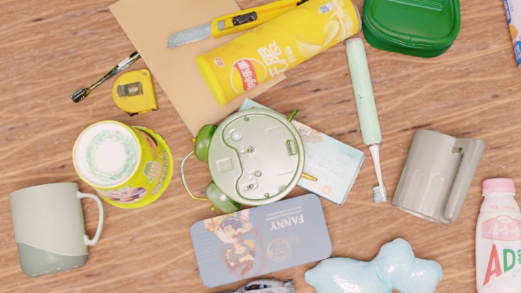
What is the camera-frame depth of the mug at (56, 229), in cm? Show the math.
Opposite edges: (12, 223), (104, 223)
Real size parallel to the image plane ≈ 11.6 cm
Size in the image = 104 - 12 = 92 px
Focal length ≈ 650 px
Depth = focal length * real size / size in the image = 650 * 11.6 / 92 = 82.0 cm
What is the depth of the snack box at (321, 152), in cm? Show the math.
Opposite edges: (238, 110), (360, 168)
Real size parallel to the image plane ≈ 17.5 cm
Size in the image = sqrt((360 - 238)^2 + (168 - 110)^2) = 135 px
Depth = focal length * real size / size in the image = 650 * 17.5 / 135 = 84.3 cm
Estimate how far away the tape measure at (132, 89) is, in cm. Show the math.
Opposite edges: (129, 71), (138, 114)
Real size parallel to the image plane ≈ 5.9 cm
Size in the image = sqrt((138 - 129)^2 + (114 - 71)^2) = 44 px
Depth = focal length * real size / size in the image = 650 * 5.9 / 44 = 87.2 cm
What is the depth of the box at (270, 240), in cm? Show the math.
Opposite edges: (194, 256), (326, 223)
Real size parallel to the image plane ≈ 17.2 cm
Size in the image = sqrt((326 - 194)^2 + (256 - 223)^2) = 136 px
Depth = focal length * real size / size in the image = 650 * 17.2 / 136 = 82.2 cm
